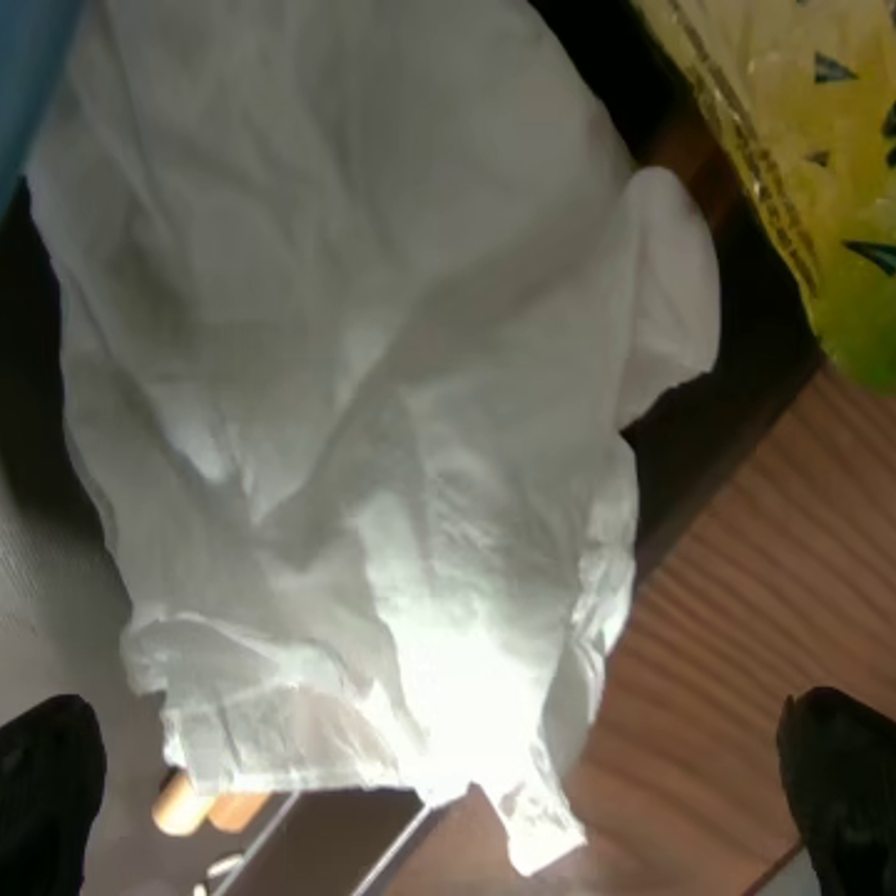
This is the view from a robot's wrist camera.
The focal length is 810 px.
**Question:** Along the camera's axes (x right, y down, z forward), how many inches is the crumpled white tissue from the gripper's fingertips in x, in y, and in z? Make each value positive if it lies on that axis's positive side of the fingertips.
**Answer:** (-0.3, -1.3, -0.3)

